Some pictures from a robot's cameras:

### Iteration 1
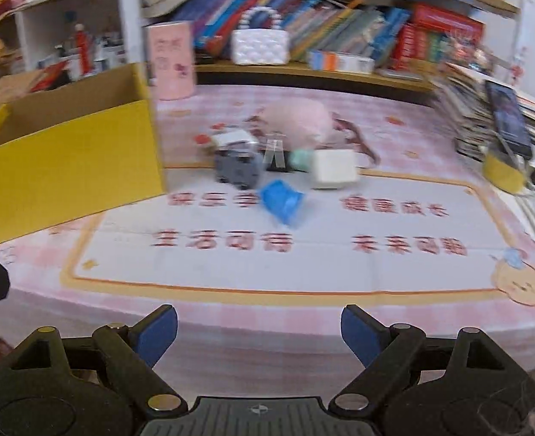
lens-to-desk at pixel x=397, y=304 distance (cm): 25.2
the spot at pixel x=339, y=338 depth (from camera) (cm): 23.0
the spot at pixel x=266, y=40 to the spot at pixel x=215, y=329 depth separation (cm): 40.3
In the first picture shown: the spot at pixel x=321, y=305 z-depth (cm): 25.1

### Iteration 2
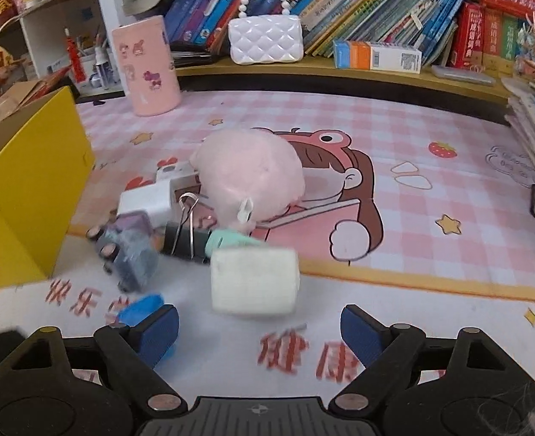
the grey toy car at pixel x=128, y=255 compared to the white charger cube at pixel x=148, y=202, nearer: grey toy car
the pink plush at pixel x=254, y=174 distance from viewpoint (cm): 22.2
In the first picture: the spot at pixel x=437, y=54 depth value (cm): 70.7
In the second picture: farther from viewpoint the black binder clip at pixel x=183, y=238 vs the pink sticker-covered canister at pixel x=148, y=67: pink sticker-covered canister
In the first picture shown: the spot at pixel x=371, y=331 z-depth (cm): 10.0
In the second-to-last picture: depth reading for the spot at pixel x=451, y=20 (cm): 60.3
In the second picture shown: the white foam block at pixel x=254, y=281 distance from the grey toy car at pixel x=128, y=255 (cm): 9.0
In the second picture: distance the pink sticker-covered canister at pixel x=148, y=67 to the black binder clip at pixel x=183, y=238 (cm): 33.3
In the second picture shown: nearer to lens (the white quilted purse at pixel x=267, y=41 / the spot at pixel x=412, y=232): spot at pixel x=412, y=232
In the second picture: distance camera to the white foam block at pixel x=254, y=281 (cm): 18.5
